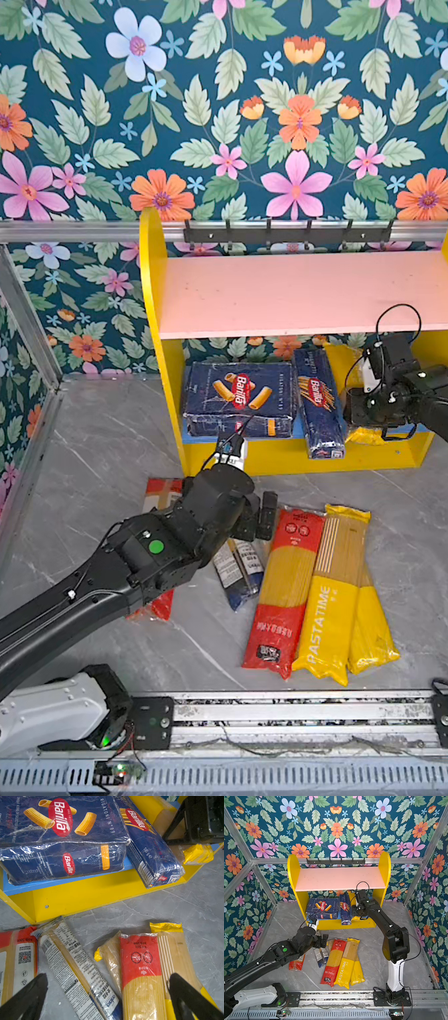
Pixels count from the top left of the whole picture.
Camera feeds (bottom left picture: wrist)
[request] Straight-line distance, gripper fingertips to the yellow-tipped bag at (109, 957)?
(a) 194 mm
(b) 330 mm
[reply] (a)
